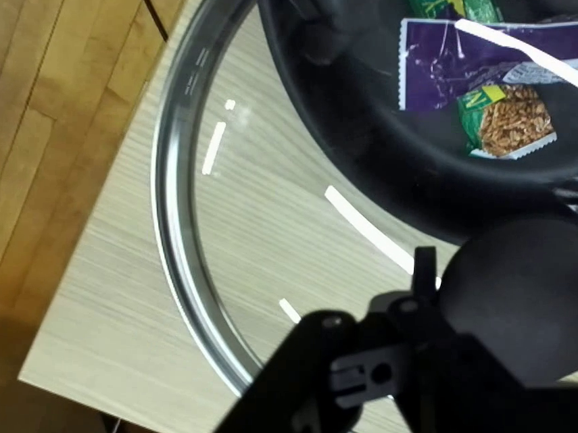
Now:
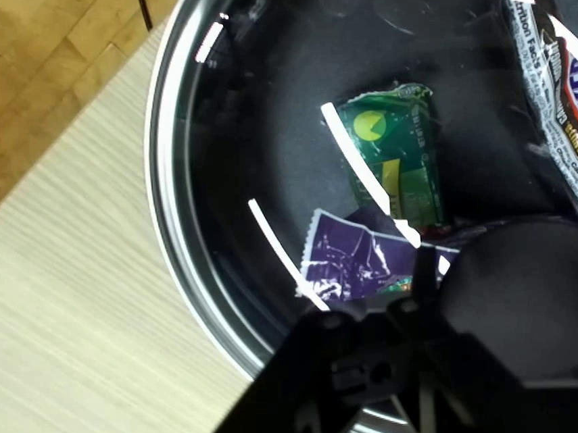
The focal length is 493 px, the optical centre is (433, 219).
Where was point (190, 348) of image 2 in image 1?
[308, 242]
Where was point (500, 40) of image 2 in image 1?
out of view
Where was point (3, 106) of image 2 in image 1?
[68, 166]
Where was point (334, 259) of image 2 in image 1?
[425, 66]
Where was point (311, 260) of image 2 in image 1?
[405, 71]
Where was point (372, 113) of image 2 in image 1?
out of view
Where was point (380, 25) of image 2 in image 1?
out of view
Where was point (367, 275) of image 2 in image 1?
[456, 77]
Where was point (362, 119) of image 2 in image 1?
out of view
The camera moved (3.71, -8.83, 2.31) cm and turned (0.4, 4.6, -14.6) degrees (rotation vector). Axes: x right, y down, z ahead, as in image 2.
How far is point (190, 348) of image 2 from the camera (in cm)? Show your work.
In image 1: (308, 242)
Lens distortion: small
Corrected for the turn = (308, 242) rotated by (-0.4, -4.6, 14.6) degrees = (263, 208)
Shift in y = 208 - 348 = -140 px
Pixels from centre = 208 - 219 = -11 px
Depth = (focal length * move down - pixels from centre * move ahead) / shift = (493 * (-8.83) - (-11) * 2.31) / (-140) = (-4353.19 - (-25.41)) / (-140) = -4327.78 / (-140) = 30.9 cm
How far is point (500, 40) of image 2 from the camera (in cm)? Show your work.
In image 1: out of view, so can't triangulate
Depth by eye: about 22.7 cm
